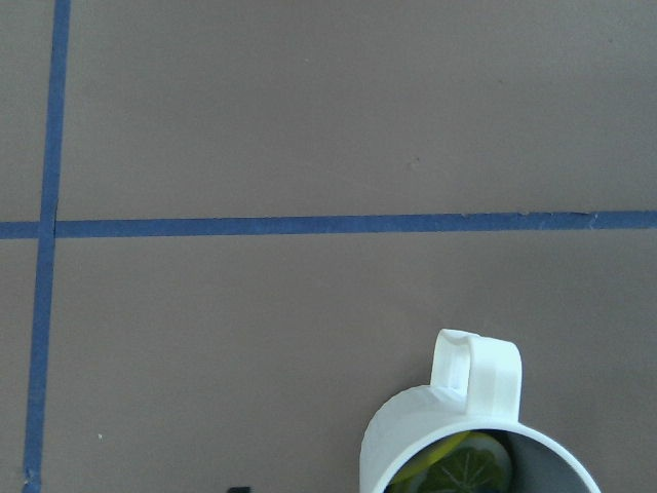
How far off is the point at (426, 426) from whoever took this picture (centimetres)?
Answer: Approx. 20.0 centimetres.
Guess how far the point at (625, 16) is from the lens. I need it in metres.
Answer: Approx. 0.275 metres.
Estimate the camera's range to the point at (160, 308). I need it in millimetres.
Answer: Approx. 267 millimetres.
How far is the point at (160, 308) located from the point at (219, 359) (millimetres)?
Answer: Approx. 44 millimetres.
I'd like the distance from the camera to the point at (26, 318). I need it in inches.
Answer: Approx. 10.6 inches.
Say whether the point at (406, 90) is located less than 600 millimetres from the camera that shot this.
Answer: Yes.
